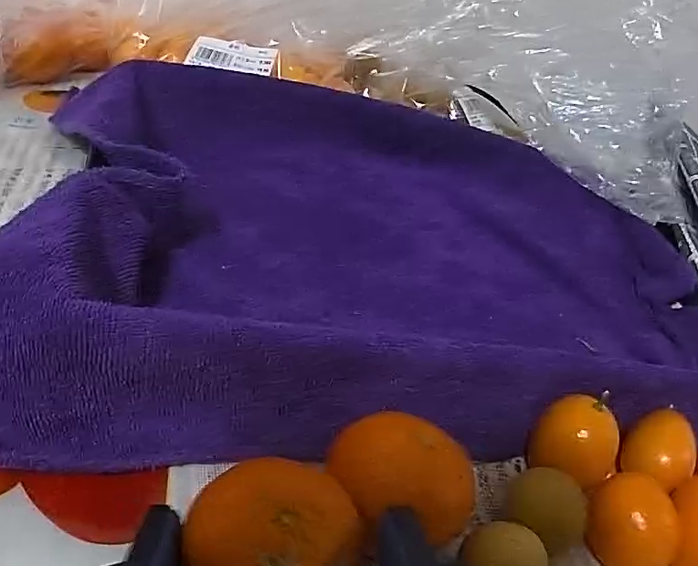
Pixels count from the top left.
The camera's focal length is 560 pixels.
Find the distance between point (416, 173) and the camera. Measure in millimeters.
329
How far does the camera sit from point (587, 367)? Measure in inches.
6.8
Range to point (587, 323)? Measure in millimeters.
262
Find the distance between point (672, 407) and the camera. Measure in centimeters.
20.0
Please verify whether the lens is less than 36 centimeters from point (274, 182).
yes
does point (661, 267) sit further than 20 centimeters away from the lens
yes
